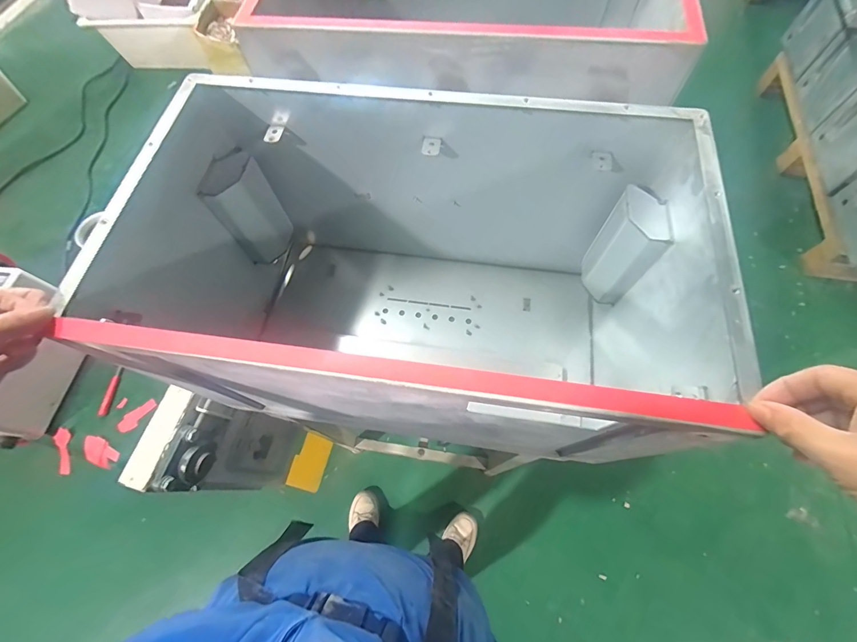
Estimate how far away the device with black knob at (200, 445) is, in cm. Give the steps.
Endpoints: (137, 442), (302, 442)
True size: about 31.3 cm
Size in the image = 302 - 137 = 165 px
Focal length: about 380 px
Depth = focal length * true size / size in the image = 380 * 31.3 / 165 = 72.1 cm
